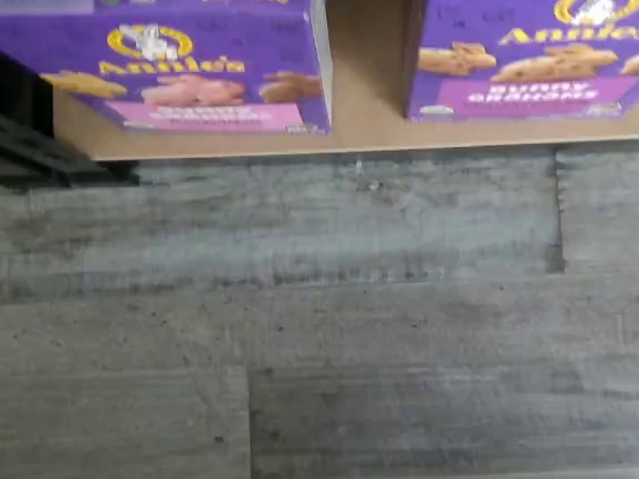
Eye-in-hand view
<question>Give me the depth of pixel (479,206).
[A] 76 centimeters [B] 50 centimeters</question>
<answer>[B]</answer>
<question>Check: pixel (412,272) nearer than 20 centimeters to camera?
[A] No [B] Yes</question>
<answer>[A]</answer>
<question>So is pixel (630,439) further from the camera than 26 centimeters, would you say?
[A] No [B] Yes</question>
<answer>[B]</answer>
